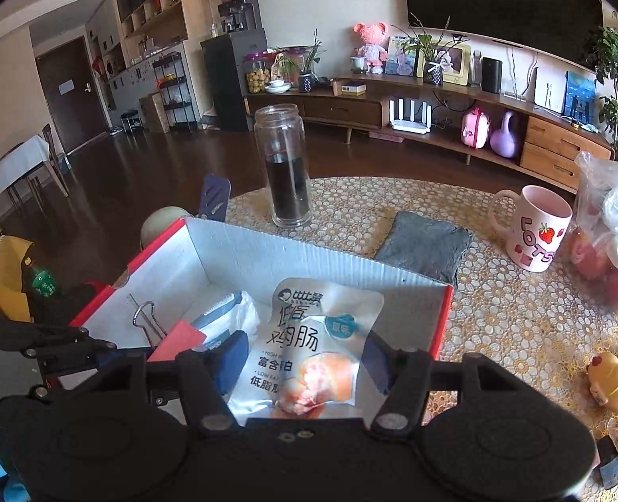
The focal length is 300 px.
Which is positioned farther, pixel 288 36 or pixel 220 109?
pixel 220 109

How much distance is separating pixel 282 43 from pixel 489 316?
2421 millimetres

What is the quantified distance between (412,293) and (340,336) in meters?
0.099

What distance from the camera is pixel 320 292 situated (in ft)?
0.497

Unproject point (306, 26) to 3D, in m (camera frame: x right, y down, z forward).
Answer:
(-0.017, -1.659, 1.743)

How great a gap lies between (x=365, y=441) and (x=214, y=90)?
271.1cm

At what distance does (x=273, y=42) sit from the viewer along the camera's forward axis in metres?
1.978

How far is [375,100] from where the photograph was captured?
1.554 meters

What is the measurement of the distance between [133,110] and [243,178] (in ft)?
9.393

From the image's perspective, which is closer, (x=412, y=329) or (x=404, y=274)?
(x=404, y=274)

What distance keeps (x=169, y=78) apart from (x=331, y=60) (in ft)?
5.383

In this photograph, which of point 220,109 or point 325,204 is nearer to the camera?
point 325,204

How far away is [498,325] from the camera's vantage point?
0.273 meters

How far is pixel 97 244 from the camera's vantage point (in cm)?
142.4

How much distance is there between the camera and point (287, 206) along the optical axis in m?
0.421

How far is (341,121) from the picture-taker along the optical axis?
1764 millimetres

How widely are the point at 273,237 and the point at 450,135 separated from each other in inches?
65.52

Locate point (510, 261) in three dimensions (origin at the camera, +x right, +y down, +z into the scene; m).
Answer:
(0.275, 0.010, 0.340)

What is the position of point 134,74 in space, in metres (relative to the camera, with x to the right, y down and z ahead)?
(-2.147, -2.237, 2.756)

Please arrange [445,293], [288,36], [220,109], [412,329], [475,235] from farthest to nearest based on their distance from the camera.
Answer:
[220,109]
[288,36]
[475,235]
[412,329]
[445,293]

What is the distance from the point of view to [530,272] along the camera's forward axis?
0.319 metres

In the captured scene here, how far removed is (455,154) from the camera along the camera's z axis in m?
1.621

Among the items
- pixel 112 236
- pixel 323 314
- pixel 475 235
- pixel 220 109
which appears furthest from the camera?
pixel 220 109
